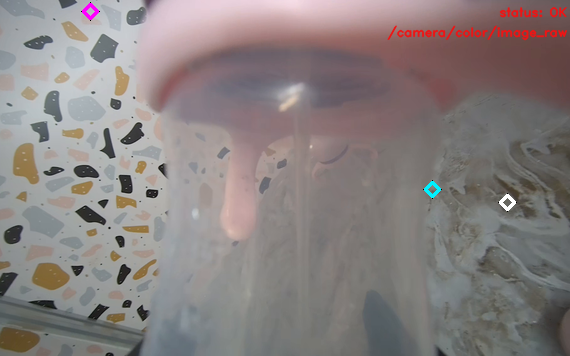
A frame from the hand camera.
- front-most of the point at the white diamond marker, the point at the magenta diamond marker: the point at the white diamond marker
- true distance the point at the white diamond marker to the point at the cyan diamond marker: 8 centimeters
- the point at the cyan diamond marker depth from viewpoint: 34 centimeters
